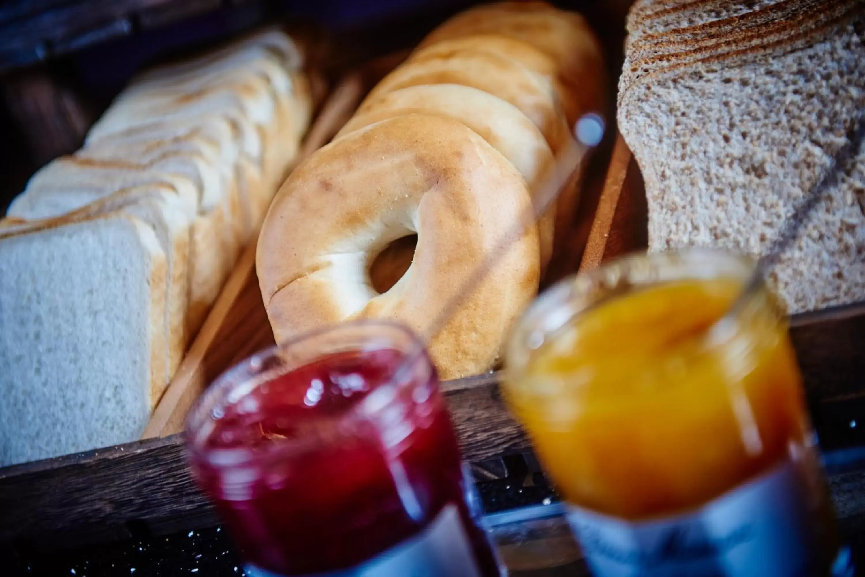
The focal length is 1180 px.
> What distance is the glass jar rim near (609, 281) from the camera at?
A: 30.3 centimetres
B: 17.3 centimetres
A
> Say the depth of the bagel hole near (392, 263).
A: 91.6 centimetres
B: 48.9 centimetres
B
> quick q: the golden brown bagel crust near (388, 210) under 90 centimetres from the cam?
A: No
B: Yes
B
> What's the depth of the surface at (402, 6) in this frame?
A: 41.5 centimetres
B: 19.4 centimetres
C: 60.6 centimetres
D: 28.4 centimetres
C
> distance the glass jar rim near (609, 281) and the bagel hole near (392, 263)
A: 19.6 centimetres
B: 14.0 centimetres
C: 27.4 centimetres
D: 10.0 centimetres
A
